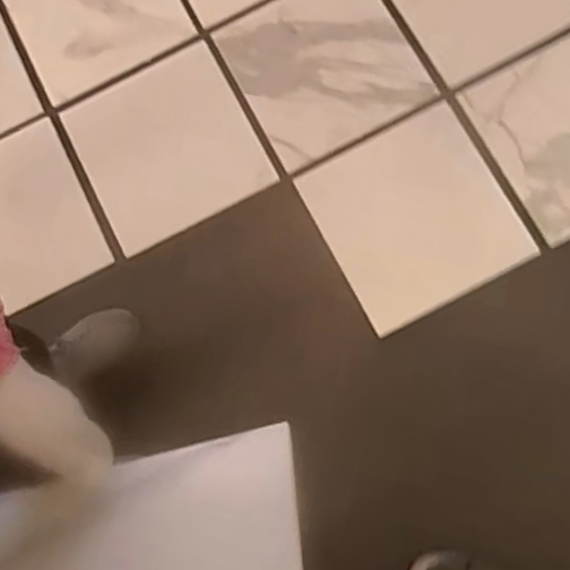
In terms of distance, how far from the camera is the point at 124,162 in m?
1.207

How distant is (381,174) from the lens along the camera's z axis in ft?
3.845

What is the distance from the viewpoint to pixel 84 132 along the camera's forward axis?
3.986 ft

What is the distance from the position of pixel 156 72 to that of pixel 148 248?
1.046 feet

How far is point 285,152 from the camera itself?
1158 millimetres

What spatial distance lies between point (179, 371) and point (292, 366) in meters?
0.194

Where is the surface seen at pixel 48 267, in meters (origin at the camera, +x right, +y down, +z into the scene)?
(-0.430, -0.032, 1.187)

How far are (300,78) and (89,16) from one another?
0.421 m

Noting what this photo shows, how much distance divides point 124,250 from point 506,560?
32.71 inches

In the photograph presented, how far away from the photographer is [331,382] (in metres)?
1.160

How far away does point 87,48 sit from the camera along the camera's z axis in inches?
47.45

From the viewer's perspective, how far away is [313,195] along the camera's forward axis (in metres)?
1.164

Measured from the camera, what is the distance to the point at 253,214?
117.6 cm

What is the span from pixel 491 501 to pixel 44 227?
0.926 m

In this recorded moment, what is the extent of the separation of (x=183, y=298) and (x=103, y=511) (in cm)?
66.0

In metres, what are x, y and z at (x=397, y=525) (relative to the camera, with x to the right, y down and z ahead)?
(0.182, 0.393, 1.173)

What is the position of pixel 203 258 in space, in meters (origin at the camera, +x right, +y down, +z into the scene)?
(-0.147, -0.048, 1.186)

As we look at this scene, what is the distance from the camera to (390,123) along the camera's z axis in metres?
1.175
